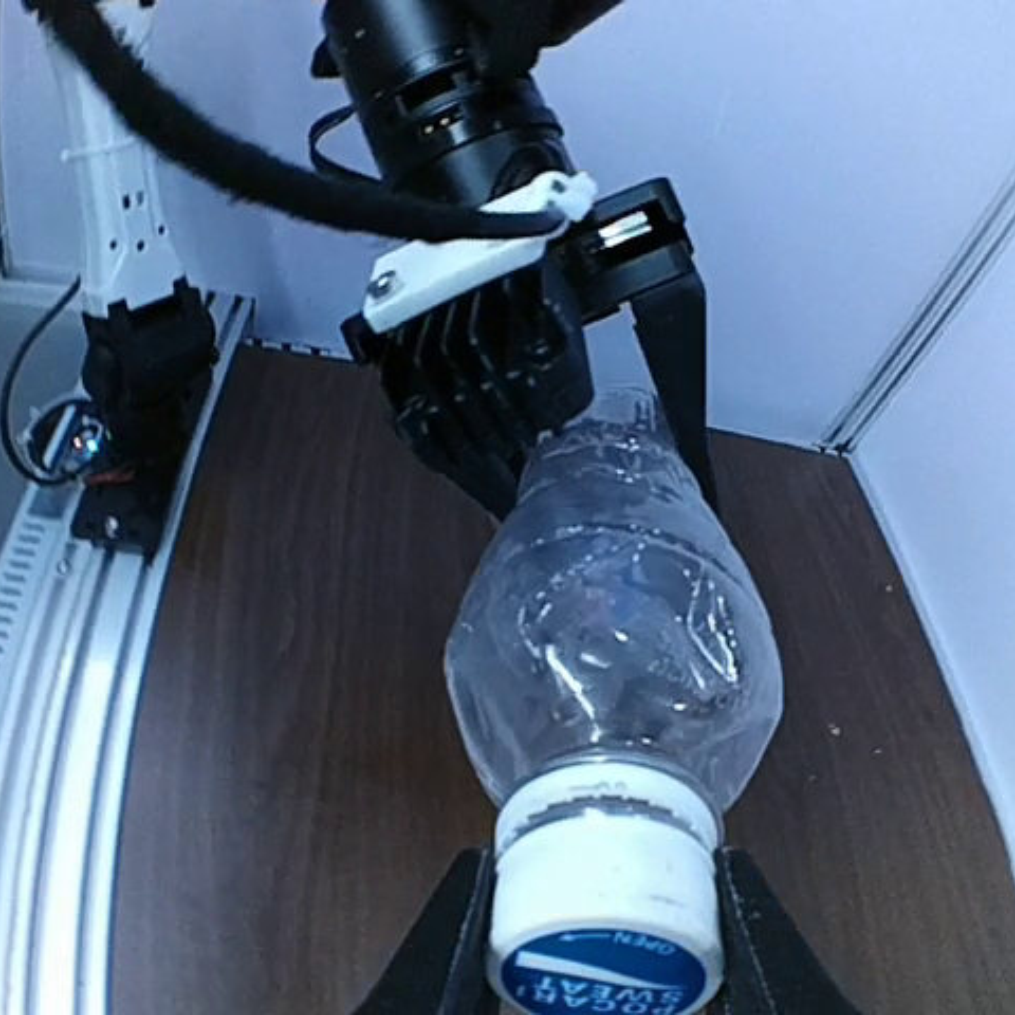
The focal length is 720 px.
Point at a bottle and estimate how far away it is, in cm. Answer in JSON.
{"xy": [612, 656], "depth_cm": 10.8}
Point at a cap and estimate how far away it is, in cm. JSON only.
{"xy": [607, 893], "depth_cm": 7.3}
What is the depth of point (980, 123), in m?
0.585
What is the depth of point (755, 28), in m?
0.505
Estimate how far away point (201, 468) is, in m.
0.501
